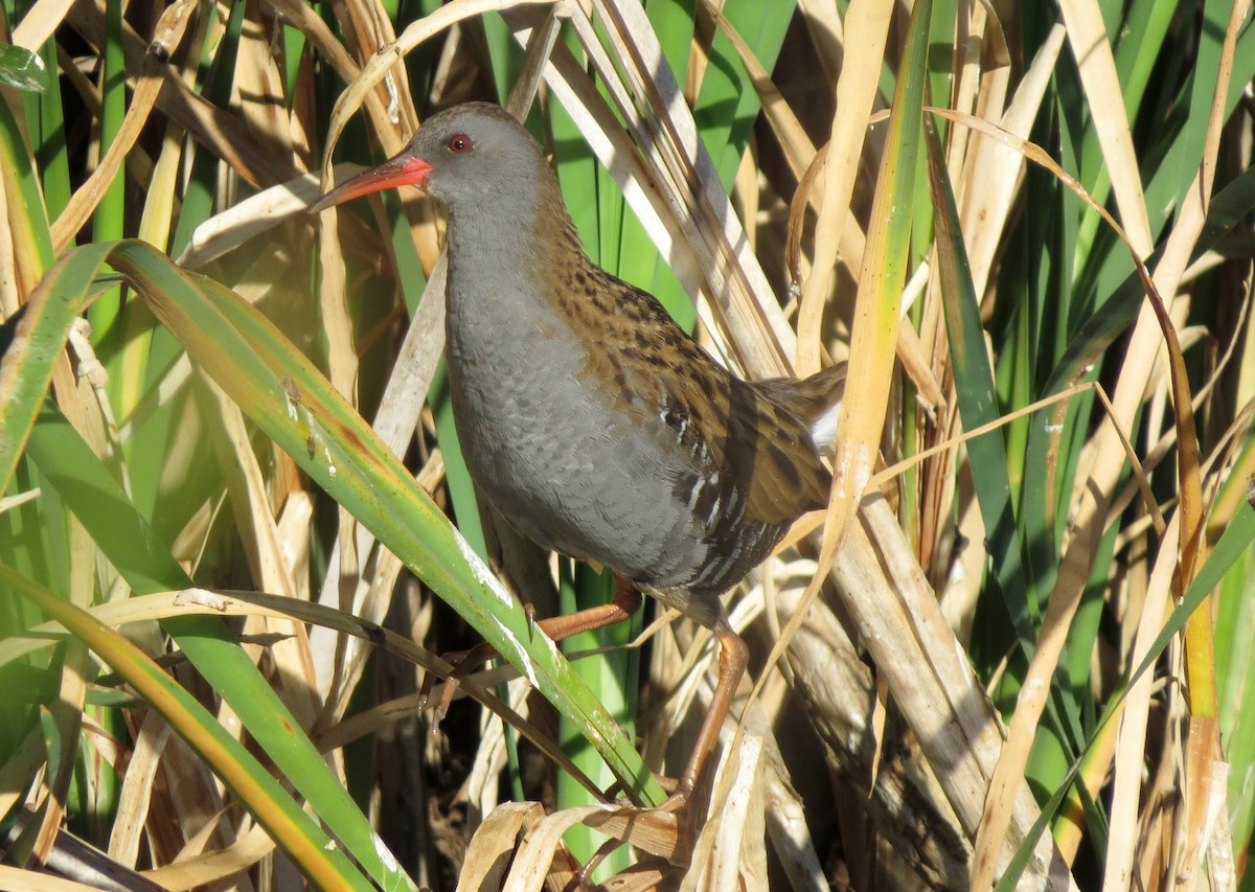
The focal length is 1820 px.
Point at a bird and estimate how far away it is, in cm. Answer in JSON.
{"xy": [601, 397], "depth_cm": 50.7}
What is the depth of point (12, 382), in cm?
34.6
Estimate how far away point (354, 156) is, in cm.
55.8
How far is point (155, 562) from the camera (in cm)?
40.5
